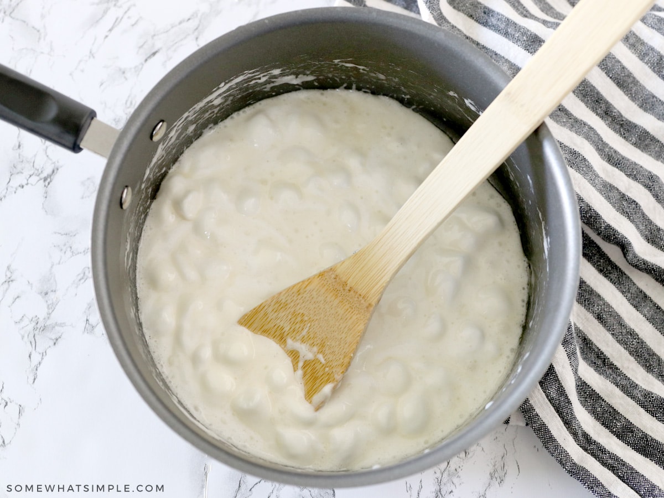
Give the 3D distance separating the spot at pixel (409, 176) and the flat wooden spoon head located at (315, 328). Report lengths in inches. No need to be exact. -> Approx. 4in.
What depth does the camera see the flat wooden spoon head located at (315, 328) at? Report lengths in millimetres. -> Approx. 457mm.
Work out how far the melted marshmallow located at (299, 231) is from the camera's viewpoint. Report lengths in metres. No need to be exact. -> Approx. 0.48m.
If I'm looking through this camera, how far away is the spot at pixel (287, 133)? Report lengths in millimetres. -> Approx. 496mm.
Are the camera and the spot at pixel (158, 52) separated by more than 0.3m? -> Yes.
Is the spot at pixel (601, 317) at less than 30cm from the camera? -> No.
